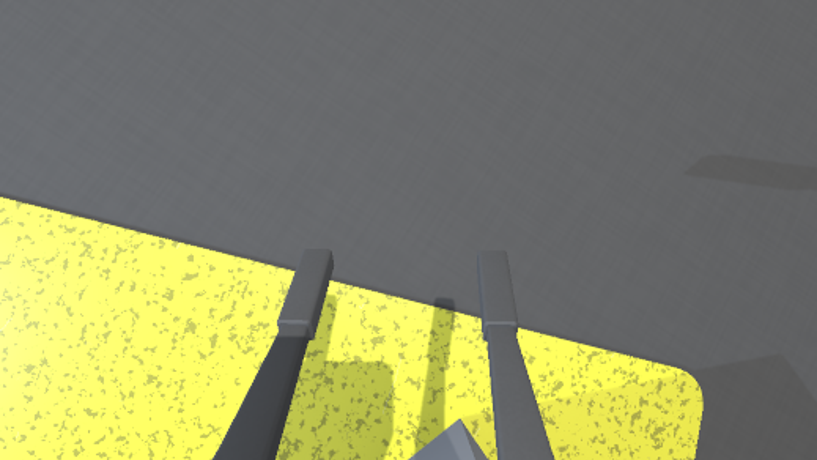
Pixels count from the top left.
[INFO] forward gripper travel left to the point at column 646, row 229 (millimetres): 68
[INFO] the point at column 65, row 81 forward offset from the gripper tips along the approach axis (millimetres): 83
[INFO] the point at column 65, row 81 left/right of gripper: left
